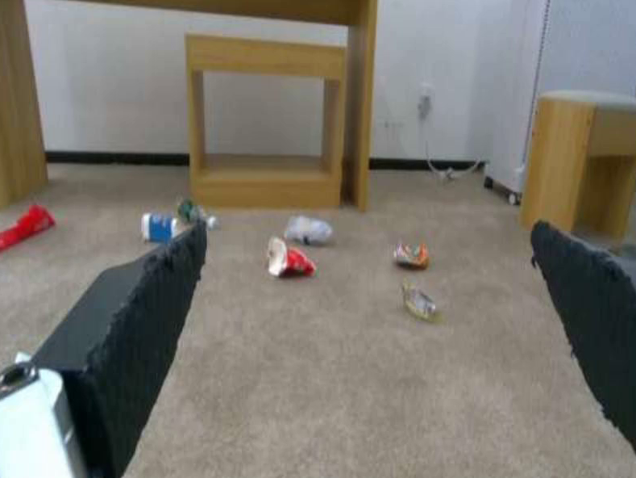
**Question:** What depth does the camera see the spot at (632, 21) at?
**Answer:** 1593 millimeters

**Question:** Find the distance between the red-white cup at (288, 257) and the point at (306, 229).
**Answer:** 199 millimeters

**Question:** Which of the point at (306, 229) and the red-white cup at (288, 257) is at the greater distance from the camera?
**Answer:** The point at (306, 229)

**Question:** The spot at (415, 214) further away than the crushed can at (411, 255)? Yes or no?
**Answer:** Yes

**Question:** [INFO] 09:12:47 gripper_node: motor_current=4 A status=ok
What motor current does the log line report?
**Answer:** The log line reports a motor current of 4 A.

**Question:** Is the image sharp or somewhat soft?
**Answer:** It is somewhat soft, with little fine detail.

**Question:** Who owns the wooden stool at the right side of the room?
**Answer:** Can't tell from the photo.

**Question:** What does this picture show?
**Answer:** Crumpled litter and containers lie scattered on a beige carpet in front of wooden furniture, seen between two dark gripper fingers.

